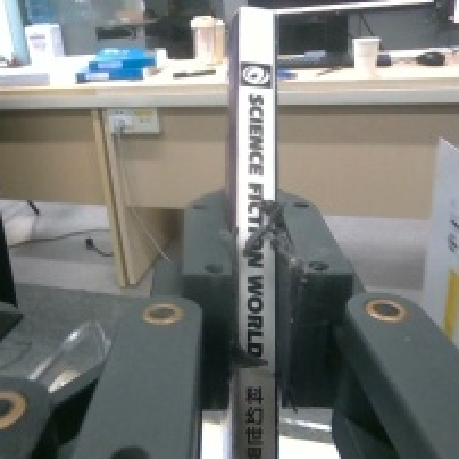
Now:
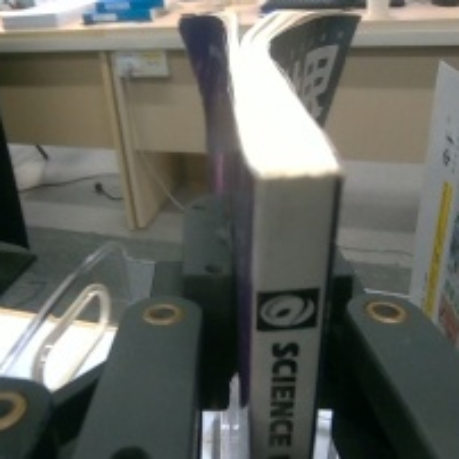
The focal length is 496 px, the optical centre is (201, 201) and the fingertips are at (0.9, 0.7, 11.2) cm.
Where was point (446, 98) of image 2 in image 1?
[449, 180]
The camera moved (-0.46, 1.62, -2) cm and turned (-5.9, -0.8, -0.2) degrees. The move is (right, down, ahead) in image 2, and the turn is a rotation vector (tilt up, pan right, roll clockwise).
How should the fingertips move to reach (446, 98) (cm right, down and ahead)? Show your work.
Same point in image 1: (449, 180)
Lens distortion: small
Corrected for the turn = (449, 180) rotated by (5.9, 0.8, 0.2) degrees = (460, 129)
Disparity in y = 129 − 98 = 31 px
Pixels from centre = 129 − 201 = -72 px
Depth = (focal length × move down − pixels from centre × move ahead) / disparity = (496 × 1.62 − (-72) × (-2)) / 31 = (803.52 − 144) / 31 = 659.52 / 31 = 21.3 cm
Right of the camera = (x − centre x) × depth / focal length = (446 − 201) × 21.3 / 496 = 10.5 cm
Down from the camera = (y − centre y) × depth / focal length = (98 − 201) × 21.3 / 496 = -4.4 cm
From the fingertips = (right, down, depth) − fingertips = (10.5, -4.4, 21.3) − (0.9, 0.7, 11.2) = (9.6, -5.1, 10.1) cm
Between the fingers? no
